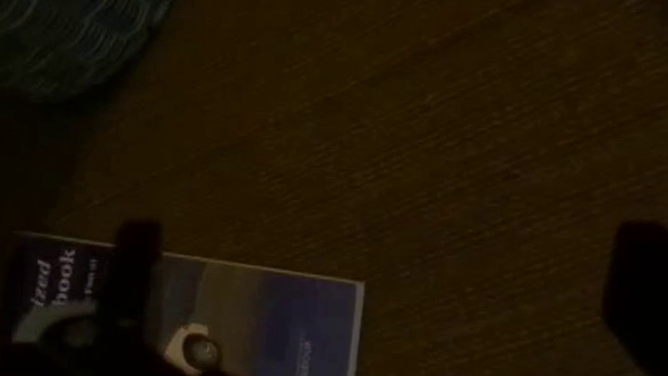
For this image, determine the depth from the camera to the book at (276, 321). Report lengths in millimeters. 430 mm
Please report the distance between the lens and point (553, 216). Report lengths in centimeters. 39.6 cm
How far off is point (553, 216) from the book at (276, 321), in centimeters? 14.4 cm
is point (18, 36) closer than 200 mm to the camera no
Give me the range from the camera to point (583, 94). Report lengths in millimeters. 402 mm
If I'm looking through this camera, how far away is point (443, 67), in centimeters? 42.8 cm
